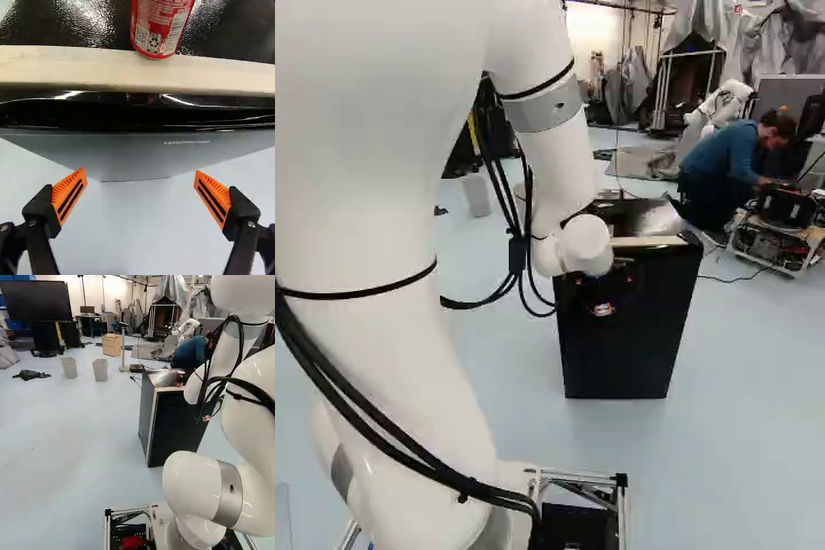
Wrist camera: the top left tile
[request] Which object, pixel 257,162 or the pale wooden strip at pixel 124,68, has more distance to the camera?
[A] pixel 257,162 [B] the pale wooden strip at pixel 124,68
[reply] [A] pixel 257,162
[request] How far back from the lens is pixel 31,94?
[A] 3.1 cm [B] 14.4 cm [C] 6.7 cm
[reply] [B] 14.4 cm
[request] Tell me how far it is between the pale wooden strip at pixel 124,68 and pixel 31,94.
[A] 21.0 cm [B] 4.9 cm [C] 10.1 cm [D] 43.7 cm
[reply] [C] 10.1 cm
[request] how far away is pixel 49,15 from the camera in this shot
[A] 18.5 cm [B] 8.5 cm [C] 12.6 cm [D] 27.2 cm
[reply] [A] 18.5 cm
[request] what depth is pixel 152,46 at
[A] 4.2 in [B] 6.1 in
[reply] [B] 6.1 in
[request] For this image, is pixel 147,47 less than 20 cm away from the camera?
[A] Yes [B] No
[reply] [A] Yes
